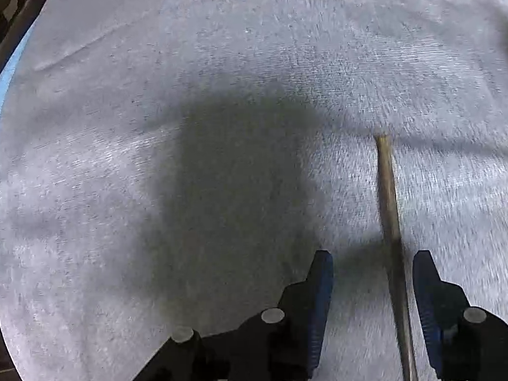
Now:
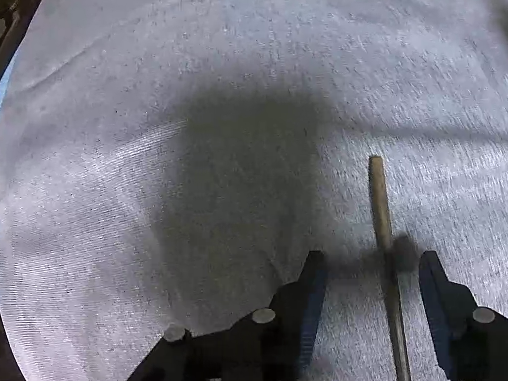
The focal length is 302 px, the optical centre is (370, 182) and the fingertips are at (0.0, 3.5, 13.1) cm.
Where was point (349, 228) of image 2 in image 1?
[359, 230]
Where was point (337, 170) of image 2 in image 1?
[351, 174]
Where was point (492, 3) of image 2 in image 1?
[499, 25]
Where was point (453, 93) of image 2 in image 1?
[461, 108]
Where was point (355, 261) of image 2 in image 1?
[363, 261]
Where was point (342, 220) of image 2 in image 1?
[353, 222]
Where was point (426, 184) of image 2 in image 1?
[434, 191]
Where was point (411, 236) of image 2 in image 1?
[416, 239]
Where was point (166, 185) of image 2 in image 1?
[181, 178]
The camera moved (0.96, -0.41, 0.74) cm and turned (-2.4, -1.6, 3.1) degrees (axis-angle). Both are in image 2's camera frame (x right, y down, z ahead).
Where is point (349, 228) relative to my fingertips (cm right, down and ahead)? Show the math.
Match in image 1: (359, 230)
Lens distortion: small
Without the rotation = (359, 230) rotated by (2.4, 1.6, -3.1) degrees = (370, 217)
Disparity in x = 370 - 349 = 21 px
Pixels from centre = 370 - 370 = 0 px
Depth = (focal length * move right - pixels from centre * move ahead) / disparity = (302 * 0.96 - 0 * 0.74) / 21 = (289.92 - 0) / 21 = 289.92 / 21 = 13.8 cm
Right of the camera = (x - centre x) * depth / focal length = (349 - 370) * 13.8 / 302 = -1.0 cm
Down from the camera = (y - centre y) * depth / focal length = (228 - 182) * 13.8 / 302 = 2.1 cm
From the fingertips = (right, down, depth) - fingertips = (-1.0, 2.1, 13.8) - (0.0, 3.5, 13.1) = (-1.0, -1.4, 0.7) cm
Would closing now pinch that exact spot? maybe
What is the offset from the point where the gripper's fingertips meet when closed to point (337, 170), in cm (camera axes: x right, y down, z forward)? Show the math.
Match in image 1: (351, 174)
Lens distortion: small
Without the rotation = (351, 174) rotated by (2.4, 1.6, -3.1) degrees = (359, 162)
Disparity in x = 359 - 337 = 22 px
Pixels from centre = 359 - 370 = -11 px
Depth = (focal length * move right - pixels from centre * move ahead) / disparity = (302 * 0.96 - (-11) * 0.74) / 22 = (289.92 - (-8.14)) / 22 = 298.06 / 22 = 13.5 cm
Right of the camera = (x - centre x) * depth / focal length = (337 - 370) * 13.5 / 302 = -1.5 cm
Down from the camera = (y - centre y) * depth / focal length = (170 - 182) * 13.5 / 302 = -0.5 cm
From the fingertips = (right, down, depth) - fingertips = (-1.5, -0.5, 13.5) - (0.0, 3.5, 13.1) = (-1.5, -4.0, 0.4) cm
Would closing now pinch that exact spot? no
